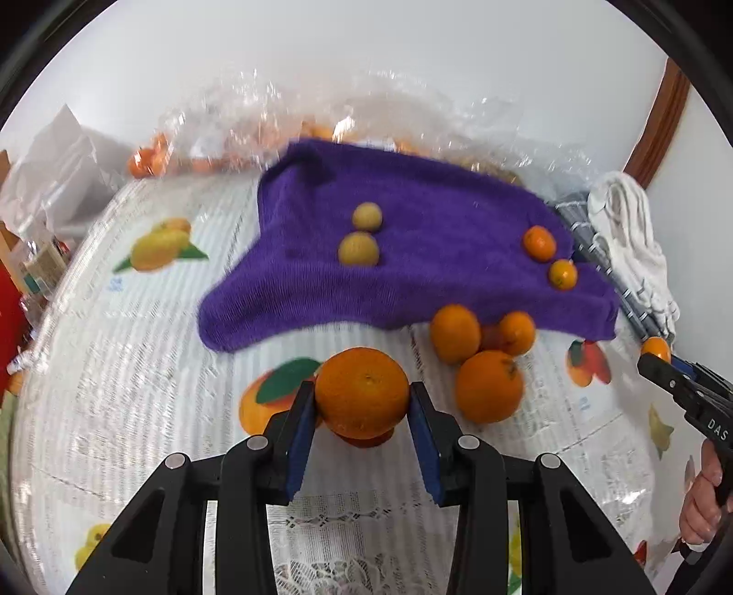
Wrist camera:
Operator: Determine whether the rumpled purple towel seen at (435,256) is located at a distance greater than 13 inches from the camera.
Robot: no
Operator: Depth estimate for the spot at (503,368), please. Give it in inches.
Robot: approx. 5.4 inches
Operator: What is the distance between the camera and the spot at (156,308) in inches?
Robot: approx. 6.0 inches
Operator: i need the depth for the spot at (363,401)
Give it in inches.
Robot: approx. 3.8 inches
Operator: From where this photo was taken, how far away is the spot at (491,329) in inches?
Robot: approx. 6.8 inches
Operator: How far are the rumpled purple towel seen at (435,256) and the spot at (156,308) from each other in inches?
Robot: approx. 8.5 inches
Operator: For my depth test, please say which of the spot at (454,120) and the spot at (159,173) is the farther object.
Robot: the spot at (454,120)
